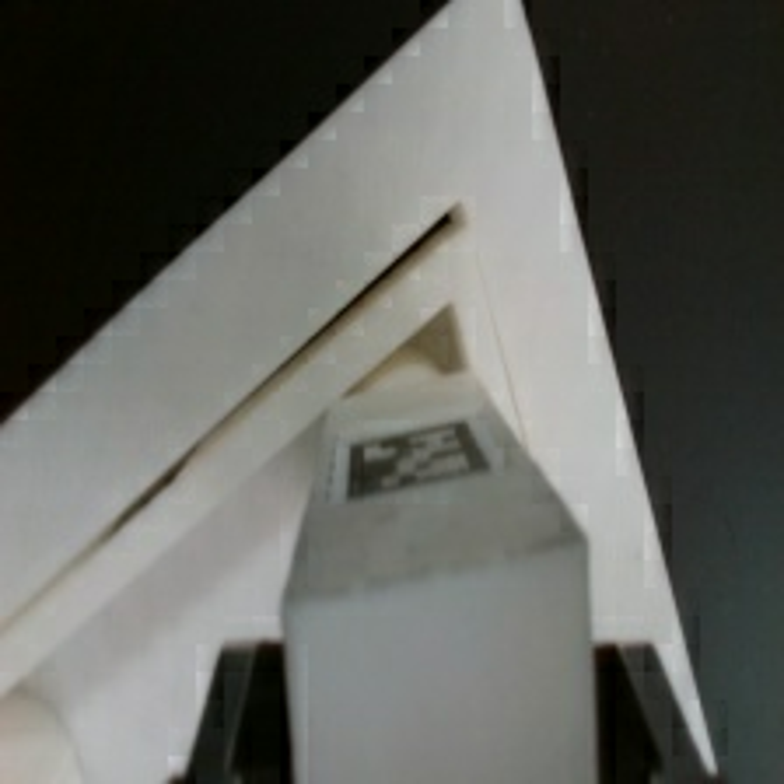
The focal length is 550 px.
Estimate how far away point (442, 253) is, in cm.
11.3
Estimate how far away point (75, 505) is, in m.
0.11
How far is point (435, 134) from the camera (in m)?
0.11
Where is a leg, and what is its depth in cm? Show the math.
Location: (428, 579)
Edges: (288, 579), (586, 579)
Size in pixels = 586 - 288 = 298 px
Actual size ≈ 3.2 cm
Distance = focal length · actual size / size in pixels = 550 · 3.2 / 298 = 5.9 cm
